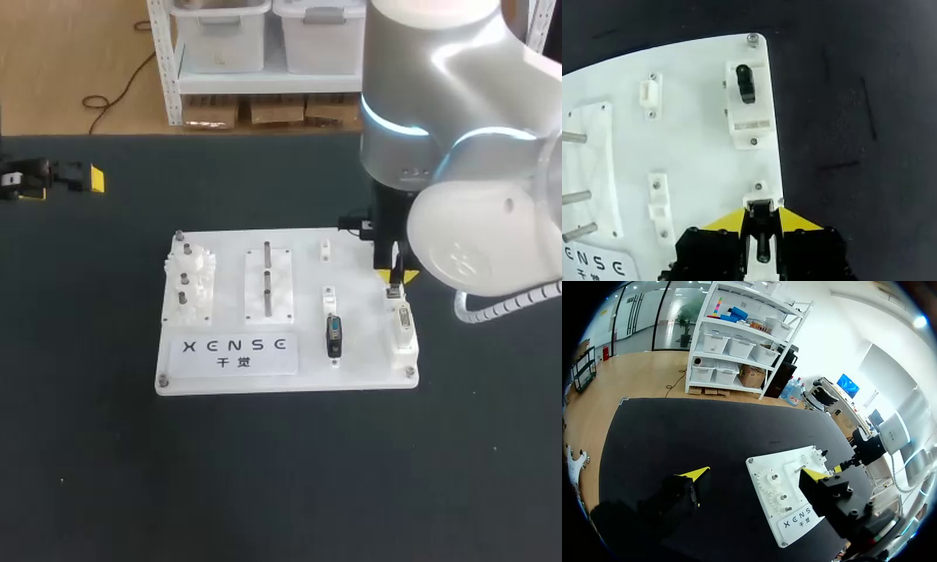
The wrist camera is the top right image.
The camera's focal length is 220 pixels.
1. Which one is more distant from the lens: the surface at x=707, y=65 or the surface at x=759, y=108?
the surface at x=707, y=65
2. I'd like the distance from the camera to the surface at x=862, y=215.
around 16.0 cm
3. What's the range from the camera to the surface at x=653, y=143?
around 16.1 cm
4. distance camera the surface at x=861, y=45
around 16.9 cm
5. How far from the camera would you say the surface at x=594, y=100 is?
around 16.5 cm
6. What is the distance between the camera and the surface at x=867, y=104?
around 16.6 cm
